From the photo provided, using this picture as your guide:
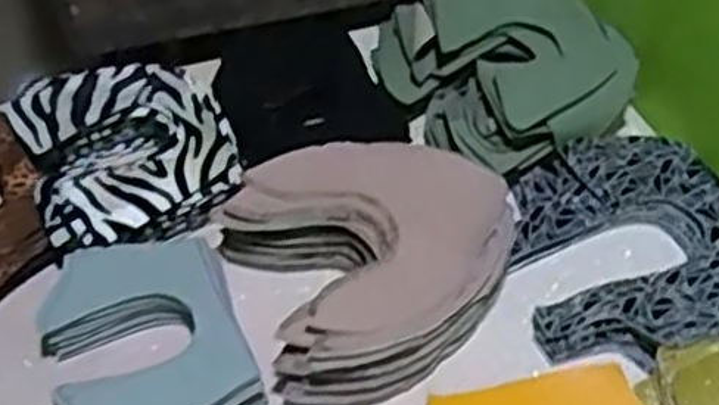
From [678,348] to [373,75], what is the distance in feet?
1.14

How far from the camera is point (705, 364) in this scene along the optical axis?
624mm

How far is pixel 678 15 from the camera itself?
0.75 meters

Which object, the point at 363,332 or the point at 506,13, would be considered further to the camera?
the point at 506,13

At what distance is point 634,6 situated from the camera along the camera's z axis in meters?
0.81

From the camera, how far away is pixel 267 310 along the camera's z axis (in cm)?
70.3

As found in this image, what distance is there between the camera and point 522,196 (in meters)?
0.74

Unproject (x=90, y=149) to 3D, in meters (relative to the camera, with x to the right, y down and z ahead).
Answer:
(-0.202, -0.039, 0.746)

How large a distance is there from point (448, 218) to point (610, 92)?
18.2 cm

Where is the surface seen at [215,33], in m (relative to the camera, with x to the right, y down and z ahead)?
(-0.131, -0.153, 0.912)

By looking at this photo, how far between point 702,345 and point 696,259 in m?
0.08

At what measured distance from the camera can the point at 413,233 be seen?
65.9 cm

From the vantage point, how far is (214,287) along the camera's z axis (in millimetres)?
634

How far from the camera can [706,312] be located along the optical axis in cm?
64.0

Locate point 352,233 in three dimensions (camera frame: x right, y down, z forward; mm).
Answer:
(-4, 21, 670)

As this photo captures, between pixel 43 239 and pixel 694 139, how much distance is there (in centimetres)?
49.0

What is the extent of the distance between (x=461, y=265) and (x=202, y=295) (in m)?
0.17

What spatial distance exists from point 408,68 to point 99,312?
316 millimetres

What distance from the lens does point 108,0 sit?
35.93 inches

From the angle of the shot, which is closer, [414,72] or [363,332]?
[363,332]
